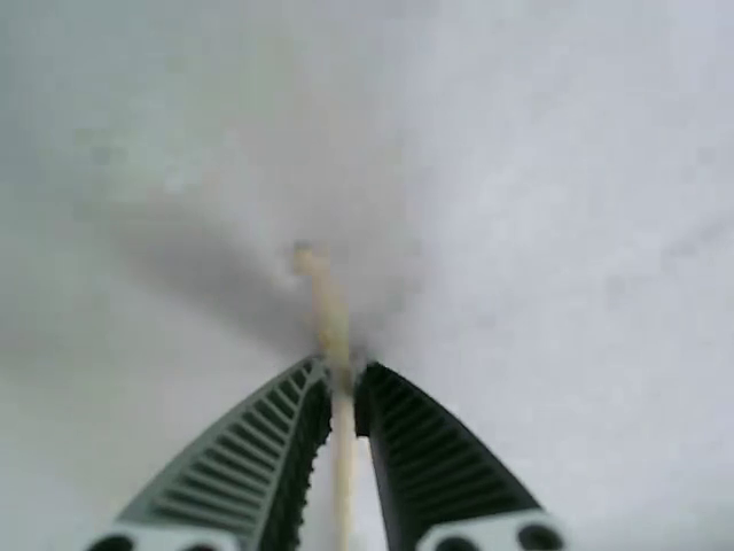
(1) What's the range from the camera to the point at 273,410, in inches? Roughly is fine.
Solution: 4 inches
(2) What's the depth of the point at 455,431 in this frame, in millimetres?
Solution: 103 millimetres
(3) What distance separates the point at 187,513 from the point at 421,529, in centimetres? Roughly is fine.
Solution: 4 centimetres
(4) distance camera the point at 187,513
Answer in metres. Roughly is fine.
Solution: 0.08 metres
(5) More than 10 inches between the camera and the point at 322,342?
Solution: no
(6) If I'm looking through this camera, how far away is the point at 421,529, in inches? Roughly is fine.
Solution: 3 inches
